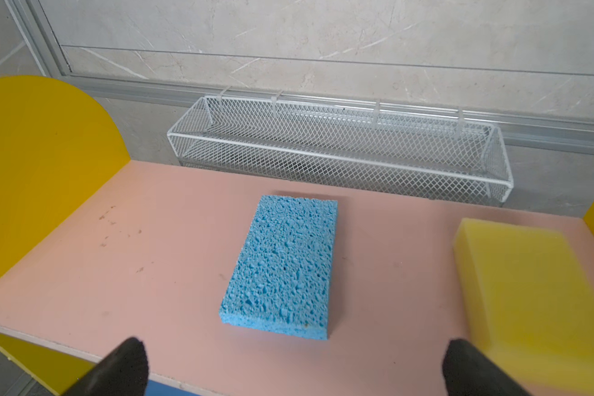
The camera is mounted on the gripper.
Estimate the actual length of the light blue sponge at x=275, y=298. Roughly is fine.
11 cm

Compared to 10 cm, is the light blue sponge at x=275, y=298 wider? Write 1 for yes and 0 for no.
0

Estimate how far the thick yellow sponge at x=544, y=330 lies from the light blue sponge at x=275, y=298 in the physical scene. Roughly is fine.
16 cm

